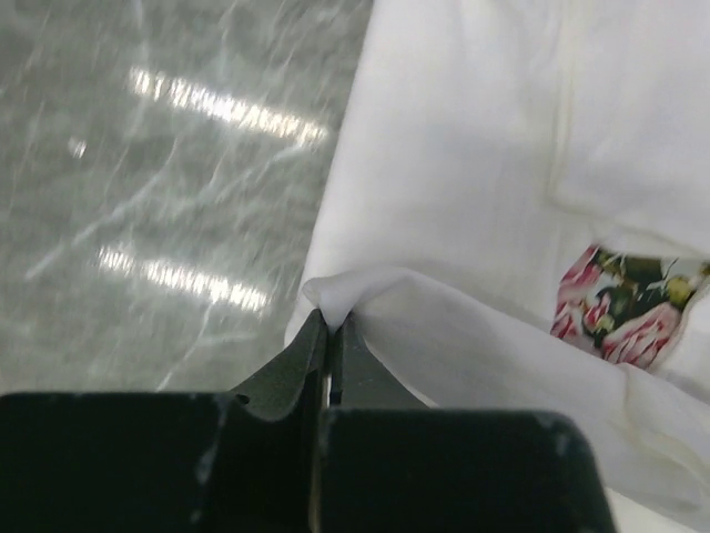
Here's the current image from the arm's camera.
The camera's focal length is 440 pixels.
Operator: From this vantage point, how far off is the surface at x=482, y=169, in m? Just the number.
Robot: 0.187
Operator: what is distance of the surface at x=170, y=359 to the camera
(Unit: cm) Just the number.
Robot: 21.0
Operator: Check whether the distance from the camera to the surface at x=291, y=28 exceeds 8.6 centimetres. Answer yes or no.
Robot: Yes
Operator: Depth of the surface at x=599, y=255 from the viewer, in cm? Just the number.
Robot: 19.8
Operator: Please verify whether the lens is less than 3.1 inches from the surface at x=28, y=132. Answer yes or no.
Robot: No
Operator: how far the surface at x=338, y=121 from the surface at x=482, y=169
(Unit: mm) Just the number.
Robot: 65
